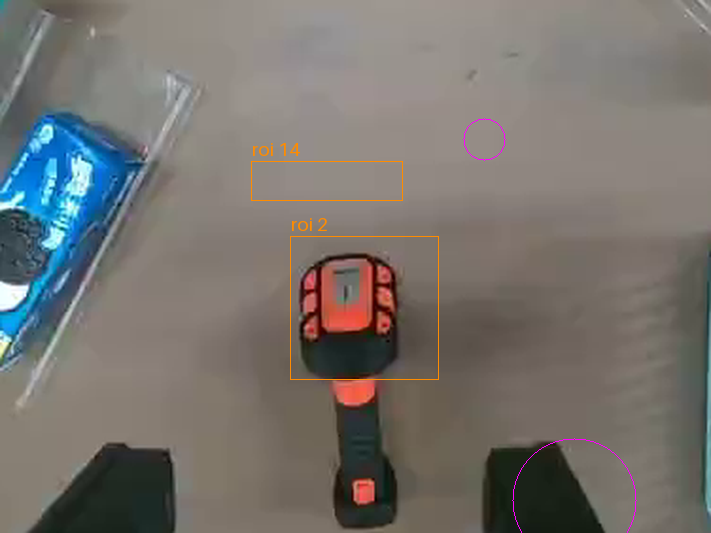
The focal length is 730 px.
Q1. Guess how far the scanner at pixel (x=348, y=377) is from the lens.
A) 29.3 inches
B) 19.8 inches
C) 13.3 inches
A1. B

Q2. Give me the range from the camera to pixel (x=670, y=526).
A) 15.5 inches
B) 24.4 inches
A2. B

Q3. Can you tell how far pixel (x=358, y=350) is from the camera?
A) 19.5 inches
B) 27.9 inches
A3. A

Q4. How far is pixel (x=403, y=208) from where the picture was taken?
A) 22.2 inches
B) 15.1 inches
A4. A

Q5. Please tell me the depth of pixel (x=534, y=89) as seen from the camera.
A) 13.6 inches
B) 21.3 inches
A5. B

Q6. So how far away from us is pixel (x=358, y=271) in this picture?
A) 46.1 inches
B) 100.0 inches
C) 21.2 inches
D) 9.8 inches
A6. C

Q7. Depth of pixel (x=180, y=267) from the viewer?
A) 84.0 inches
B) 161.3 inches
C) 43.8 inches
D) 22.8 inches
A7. D

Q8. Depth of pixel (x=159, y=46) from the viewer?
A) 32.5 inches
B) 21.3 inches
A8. B

